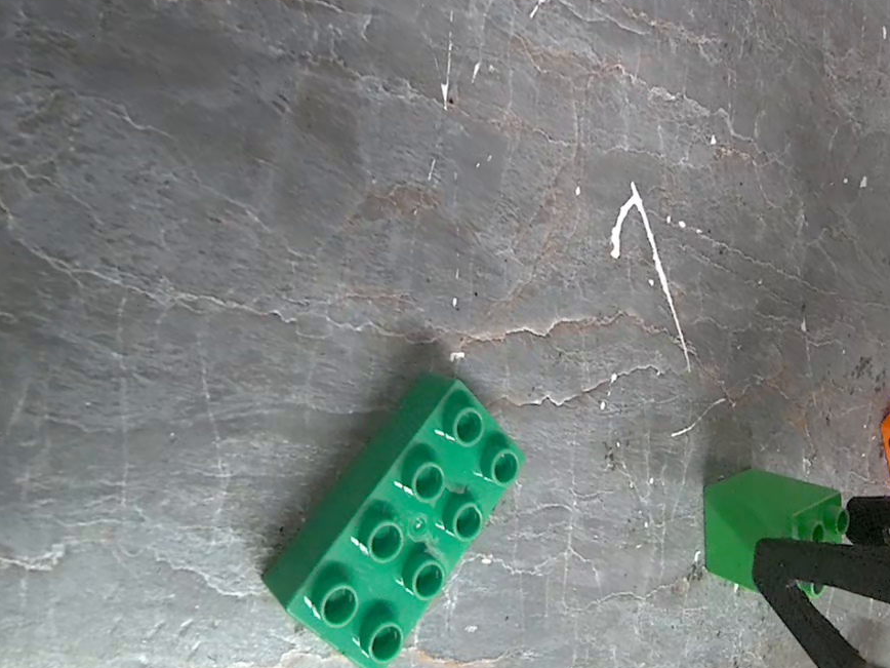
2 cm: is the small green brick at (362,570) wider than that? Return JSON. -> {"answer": true}
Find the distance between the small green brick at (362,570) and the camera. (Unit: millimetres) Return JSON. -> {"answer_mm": 162}
